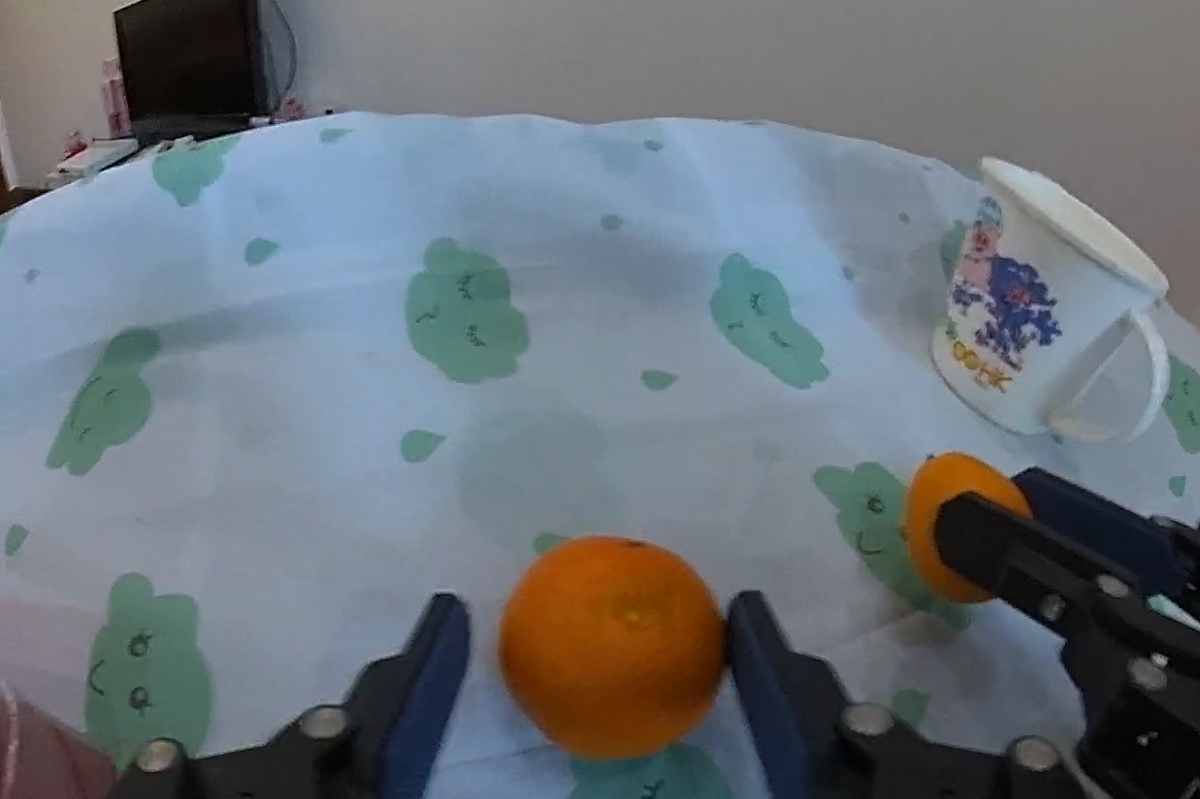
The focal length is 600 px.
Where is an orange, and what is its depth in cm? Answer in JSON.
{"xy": [609, 631], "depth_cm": 10.0}
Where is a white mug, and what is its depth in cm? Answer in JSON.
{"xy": [1051, 285], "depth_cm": 16.7}
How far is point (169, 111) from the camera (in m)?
1.236
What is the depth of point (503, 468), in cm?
17.0
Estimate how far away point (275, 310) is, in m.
0.194
